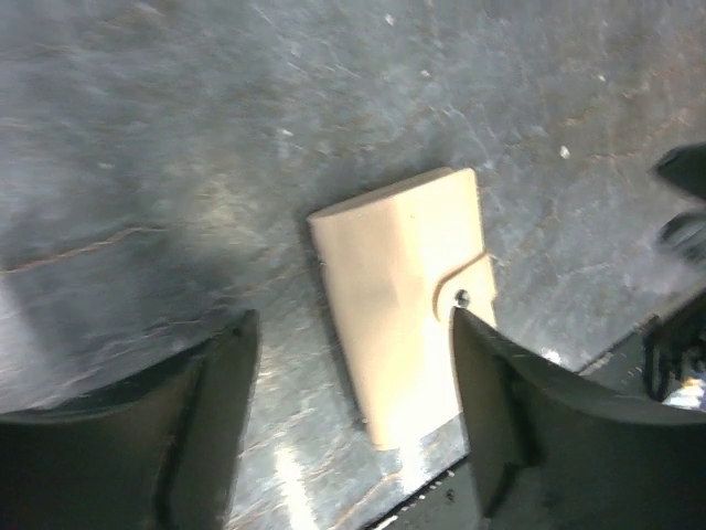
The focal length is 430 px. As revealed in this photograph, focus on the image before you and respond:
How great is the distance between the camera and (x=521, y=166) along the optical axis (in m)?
0.228

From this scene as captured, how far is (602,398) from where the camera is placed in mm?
76

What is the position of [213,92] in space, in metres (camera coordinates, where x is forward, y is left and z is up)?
(0.136, 0.046, 0.055)

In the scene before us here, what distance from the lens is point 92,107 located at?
0.118 metres

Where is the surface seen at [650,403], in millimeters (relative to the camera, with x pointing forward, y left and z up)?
(75, -51, -24)

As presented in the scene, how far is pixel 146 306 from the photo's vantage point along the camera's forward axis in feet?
0.441

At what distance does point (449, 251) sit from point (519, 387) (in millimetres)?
97

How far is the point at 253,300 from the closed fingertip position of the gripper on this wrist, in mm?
37

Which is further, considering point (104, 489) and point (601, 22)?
point (601, 22)

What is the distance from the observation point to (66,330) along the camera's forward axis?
123mm

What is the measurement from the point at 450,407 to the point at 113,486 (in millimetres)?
158

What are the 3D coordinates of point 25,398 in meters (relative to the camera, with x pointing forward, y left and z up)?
(0.120, 0.094, -0.037)

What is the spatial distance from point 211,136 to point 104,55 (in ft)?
0.113

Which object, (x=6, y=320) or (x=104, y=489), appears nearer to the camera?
(x=104, y=489)

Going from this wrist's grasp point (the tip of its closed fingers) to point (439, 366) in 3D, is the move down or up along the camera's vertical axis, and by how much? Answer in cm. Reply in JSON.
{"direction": "down", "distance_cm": 2.3}

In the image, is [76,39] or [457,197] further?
[457,197]

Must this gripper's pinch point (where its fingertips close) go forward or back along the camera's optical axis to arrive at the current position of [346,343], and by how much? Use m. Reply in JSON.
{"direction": "forward", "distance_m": 0.020}

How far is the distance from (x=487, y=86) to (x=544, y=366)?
0.153m

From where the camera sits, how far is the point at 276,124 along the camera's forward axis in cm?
14.9

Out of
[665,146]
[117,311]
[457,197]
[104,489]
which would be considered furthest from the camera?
[665,146]

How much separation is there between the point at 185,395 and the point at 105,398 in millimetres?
15

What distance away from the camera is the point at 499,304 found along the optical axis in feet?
0.771

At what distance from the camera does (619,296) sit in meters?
0.315

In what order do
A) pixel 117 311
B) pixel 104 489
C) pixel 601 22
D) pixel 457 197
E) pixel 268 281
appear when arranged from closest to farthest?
pixel 104 489 → pixel 117 311 → pixel 268 281 → pixel 457 197 → pixel 601 22

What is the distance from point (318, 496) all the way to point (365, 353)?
7.0cm

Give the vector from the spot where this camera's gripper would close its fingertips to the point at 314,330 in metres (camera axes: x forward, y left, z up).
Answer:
(0.022, 0.016, -0.006)

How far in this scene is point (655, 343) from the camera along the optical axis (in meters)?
0.350
